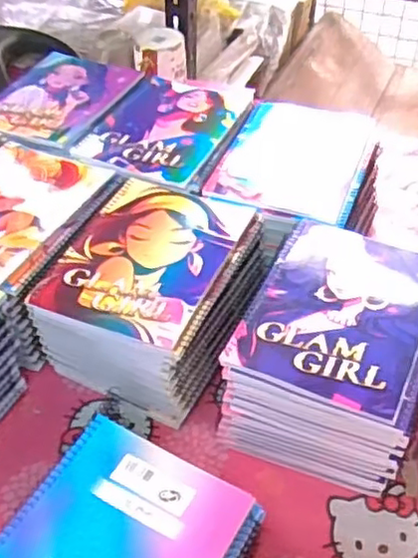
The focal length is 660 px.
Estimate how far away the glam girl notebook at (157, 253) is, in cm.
64.8
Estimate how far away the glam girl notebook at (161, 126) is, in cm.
81.5
